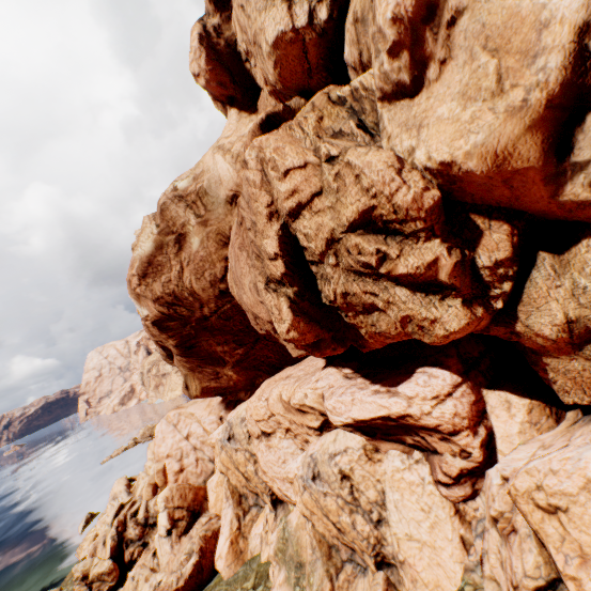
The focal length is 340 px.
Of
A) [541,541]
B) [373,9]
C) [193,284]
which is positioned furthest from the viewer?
[193,284]

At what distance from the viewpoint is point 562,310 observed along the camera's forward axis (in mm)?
8419

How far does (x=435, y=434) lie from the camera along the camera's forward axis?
1299cm

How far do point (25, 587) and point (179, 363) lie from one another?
32.0 metres

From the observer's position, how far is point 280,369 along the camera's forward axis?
25535 mm

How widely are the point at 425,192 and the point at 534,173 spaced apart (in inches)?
79.1

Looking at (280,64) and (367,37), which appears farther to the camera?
(280,64)

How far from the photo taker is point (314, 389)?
16.7m

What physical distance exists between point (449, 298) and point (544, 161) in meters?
3.65

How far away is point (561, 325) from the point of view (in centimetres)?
851

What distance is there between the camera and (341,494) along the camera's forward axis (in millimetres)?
15833

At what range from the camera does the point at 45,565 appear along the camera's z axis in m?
36.1

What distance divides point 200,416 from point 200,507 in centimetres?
751

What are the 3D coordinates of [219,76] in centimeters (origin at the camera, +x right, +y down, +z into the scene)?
(-391, -1115, 1774)

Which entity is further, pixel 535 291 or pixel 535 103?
pixel 535 291

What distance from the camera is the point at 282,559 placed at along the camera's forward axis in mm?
19543

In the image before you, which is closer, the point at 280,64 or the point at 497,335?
the point at 497,335

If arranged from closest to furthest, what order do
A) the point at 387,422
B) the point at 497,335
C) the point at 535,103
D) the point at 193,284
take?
the point at 535,103 → the point at 497,335 → the point at 387,422 → the point at 193,284

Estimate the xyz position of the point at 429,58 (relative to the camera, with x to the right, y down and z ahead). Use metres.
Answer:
(2.76, -4.92, 7.36)

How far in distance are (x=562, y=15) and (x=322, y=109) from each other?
6933mm

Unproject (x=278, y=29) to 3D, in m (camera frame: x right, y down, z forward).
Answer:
(-0.61, -9.03, 11.94)

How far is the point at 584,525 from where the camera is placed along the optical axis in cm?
719

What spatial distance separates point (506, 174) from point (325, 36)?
8.47 meters
